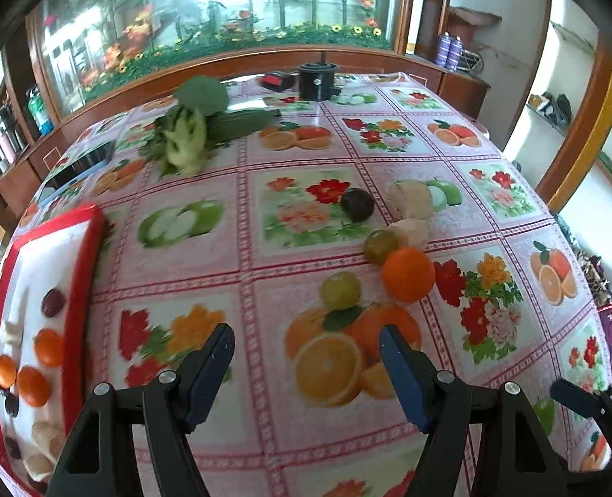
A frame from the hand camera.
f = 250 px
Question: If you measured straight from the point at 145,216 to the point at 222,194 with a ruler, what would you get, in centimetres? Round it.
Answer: 8 centimetres

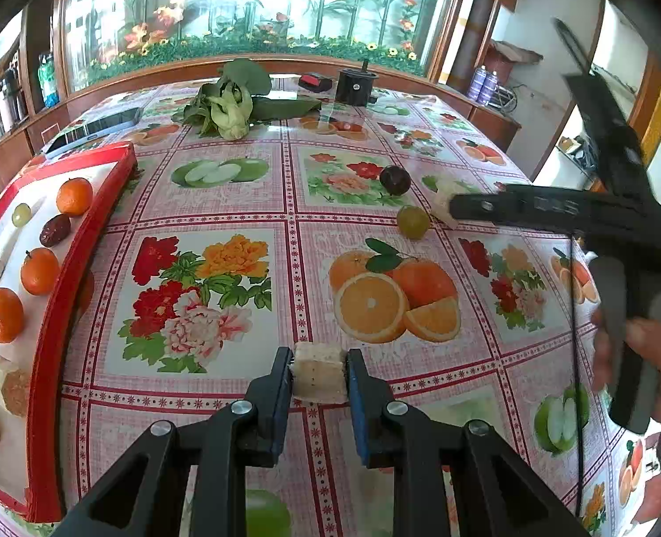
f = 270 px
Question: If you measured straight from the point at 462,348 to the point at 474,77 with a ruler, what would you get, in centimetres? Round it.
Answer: 151 centimetres

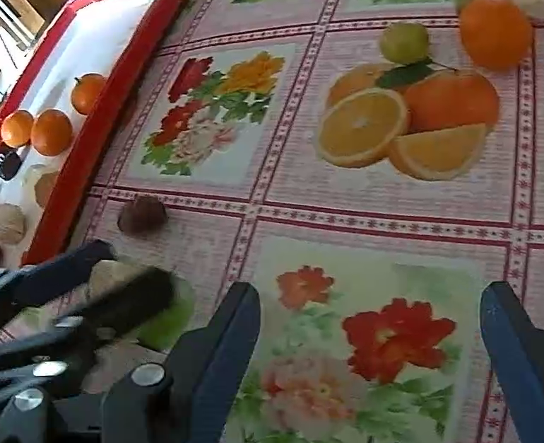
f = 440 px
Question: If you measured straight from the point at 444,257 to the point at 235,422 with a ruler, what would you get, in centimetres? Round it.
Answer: 11 centimetres

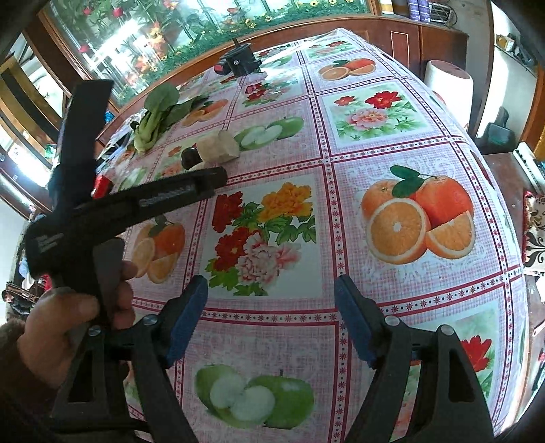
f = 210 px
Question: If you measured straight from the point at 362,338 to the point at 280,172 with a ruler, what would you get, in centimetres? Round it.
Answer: 15 centimetres

